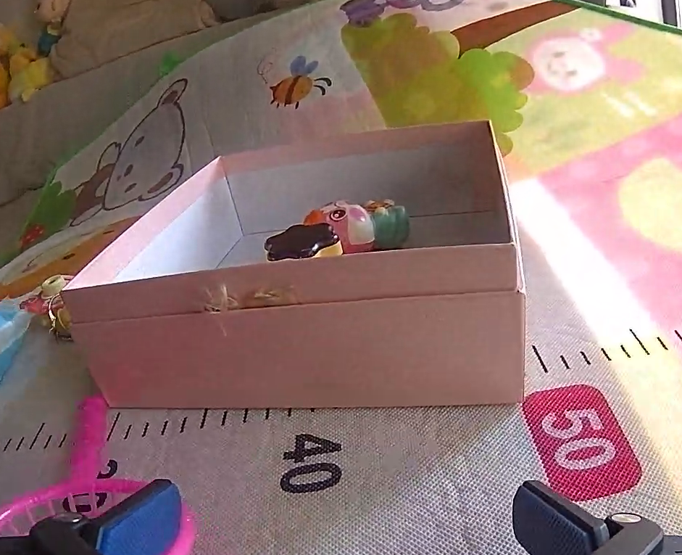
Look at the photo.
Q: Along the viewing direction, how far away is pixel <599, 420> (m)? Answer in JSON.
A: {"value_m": 0.185}
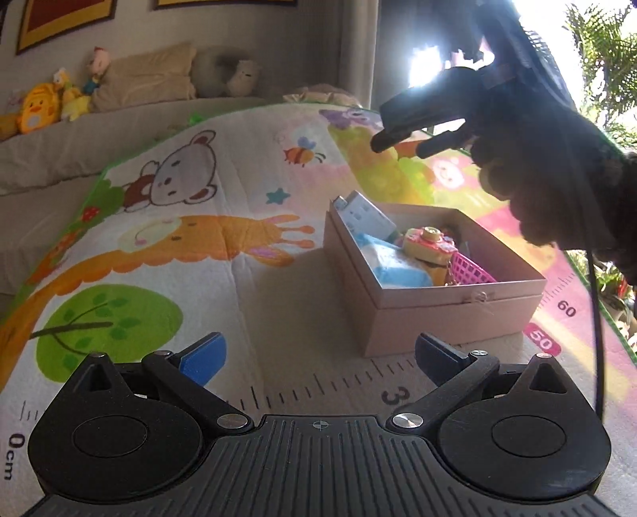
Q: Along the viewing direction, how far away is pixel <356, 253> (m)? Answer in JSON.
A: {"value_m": 0.259}
